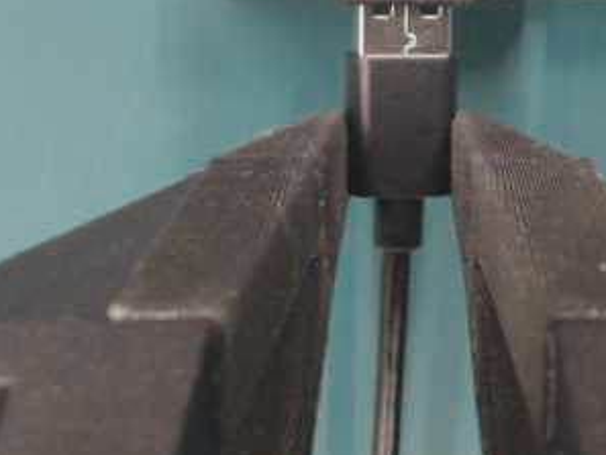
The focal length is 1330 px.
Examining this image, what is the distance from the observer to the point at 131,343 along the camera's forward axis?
0.273 ft

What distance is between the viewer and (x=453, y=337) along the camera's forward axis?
18.7 cm

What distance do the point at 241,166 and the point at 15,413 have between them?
5.5 cm

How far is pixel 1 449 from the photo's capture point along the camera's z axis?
0.074 m

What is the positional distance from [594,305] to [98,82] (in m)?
0.101

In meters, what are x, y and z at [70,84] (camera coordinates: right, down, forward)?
(-0.030, -0.019, 0.174)

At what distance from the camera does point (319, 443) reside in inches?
7.39

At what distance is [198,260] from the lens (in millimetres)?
99

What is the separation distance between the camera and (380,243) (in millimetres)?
170

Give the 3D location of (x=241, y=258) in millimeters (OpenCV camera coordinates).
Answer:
(-5, 2, 100)

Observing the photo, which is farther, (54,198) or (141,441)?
(54,198)

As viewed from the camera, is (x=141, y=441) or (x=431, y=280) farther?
(x=431, y=280)

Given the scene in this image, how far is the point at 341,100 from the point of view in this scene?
17.9cm

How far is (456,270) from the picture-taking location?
0.187 meters

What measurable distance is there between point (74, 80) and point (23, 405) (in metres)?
0.101

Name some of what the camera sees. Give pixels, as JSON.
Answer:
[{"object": "thin dark grey USB cable", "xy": [400, 123]}]

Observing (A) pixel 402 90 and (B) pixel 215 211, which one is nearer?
(B) pixel 215 211
